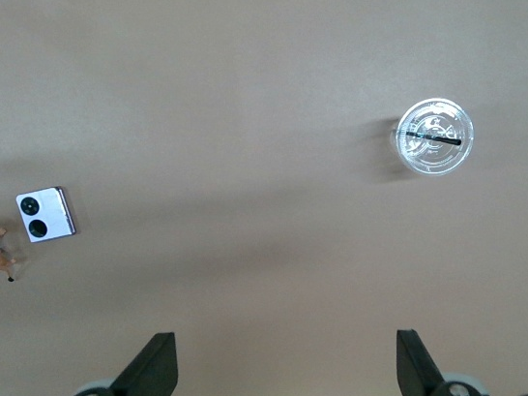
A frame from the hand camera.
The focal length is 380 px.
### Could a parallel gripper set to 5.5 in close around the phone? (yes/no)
Yes.

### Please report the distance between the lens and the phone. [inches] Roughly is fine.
About 25 in.

